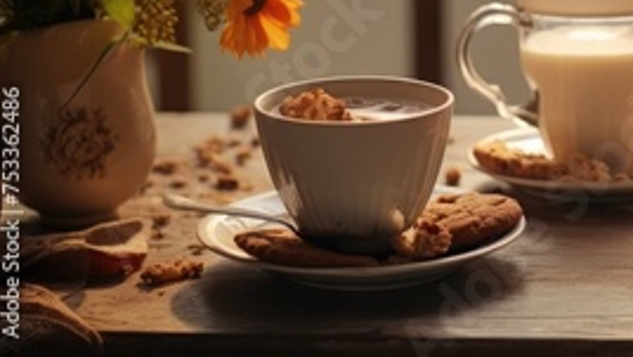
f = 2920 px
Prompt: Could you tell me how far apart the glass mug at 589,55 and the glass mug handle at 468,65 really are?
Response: About 7.4 centimeters

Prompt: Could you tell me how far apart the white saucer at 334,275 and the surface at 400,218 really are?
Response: About 4.8 centimeters

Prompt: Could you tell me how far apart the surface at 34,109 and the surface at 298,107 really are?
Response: About 16.6 centimeters

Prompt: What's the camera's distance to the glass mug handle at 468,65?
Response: About 151.9 centimeters

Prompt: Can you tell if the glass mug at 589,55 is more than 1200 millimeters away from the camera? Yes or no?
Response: Yes

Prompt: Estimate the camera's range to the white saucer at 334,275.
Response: About 131.6 centimeters

